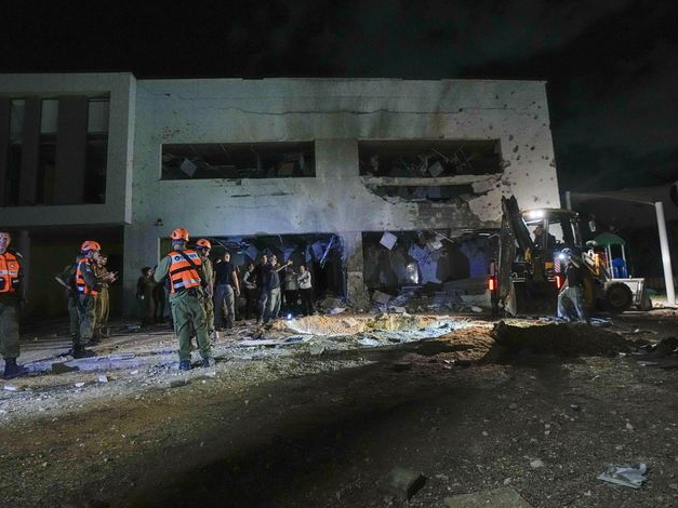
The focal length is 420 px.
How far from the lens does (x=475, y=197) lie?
1490 centimetres

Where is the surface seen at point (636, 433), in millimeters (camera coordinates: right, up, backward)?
(1974, -1193, -2751)

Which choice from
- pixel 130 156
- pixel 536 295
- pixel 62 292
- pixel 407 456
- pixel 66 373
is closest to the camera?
pixel 407 456

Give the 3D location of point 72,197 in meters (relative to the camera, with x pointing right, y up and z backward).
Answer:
(-8.66, 1.86, -14.14)

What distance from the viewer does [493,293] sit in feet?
32.0

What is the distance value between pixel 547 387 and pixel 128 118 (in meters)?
14.8

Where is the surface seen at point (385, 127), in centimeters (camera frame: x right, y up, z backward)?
(166, 450, -1490)

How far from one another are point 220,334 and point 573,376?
700cm

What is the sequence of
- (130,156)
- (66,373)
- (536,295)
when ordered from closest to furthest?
1. (66,373)
2. (536,295)
3. (130,156)

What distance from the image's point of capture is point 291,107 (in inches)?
585

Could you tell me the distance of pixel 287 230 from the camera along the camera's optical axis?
14369 mm

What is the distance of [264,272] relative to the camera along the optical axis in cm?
1092

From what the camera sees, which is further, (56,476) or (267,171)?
(267,171)

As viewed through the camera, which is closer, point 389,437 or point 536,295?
point 389,437

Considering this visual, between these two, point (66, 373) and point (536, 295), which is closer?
point (66, 373)

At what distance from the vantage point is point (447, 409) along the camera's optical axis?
341 centimetres

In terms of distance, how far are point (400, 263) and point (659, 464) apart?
14.3 metres

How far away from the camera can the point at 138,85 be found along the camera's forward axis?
578 inches

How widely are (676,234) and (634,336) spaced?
737 inches

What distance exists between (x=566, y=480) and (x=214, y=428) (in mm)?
2499

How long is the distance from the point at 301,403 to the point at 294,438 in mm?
848

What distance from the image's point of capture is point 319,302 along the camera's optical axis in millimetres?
14337

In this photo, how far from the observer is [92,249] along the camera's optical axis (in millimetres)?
7317
